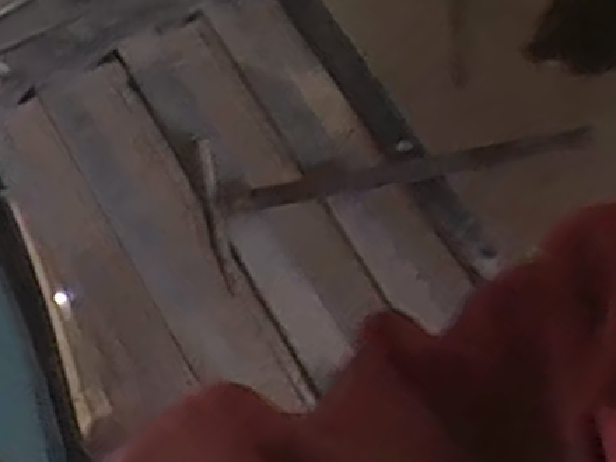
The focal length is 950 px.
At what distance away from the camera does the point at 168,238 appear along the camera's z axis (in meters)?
0.865

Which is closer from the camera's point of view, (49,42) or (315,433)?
(315,433)

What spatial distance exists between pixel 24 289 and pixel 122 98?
403 millimetres

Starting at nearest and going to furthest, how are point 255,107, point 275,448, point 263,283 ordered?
point 275,448 < point 263,283 < point 255,107

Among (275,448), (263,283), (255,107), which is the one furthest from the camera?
(255,107)

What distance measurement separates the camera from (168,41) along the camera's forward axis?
97.2cm

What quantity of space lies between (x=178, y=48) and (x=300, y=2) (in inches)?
5.25

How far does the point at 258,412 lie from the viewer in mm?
279

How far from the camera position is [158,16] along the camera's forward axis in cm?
98.3

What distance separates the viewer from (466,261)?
2.874 ft

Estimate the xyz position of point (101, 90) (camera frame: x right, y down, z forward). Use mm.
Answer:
(-208, -141, 950)

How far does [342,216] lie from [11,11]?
1.244 ft

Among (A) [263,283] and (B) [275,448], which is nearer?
(B) [275,448]

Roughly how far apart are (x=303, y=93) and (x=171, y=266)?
0.769 ft

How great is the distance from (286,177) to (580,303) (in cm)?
62.0

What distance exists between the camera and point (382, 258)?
34.90 inches

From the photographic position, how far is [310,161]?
943 mm

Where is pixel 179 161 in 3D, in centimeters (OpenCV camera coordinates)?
(-12.7, -6.8, 93.3)

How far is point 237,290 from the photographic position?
86.5 cm

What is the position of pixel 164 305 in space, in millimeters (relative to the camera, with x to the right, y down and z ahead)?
(-129, 67, 842)

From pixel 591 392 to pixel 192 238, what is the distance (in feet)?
1.990

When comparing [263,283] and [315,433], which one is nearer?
[315,433]

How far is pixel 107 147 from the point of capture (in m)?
0.927
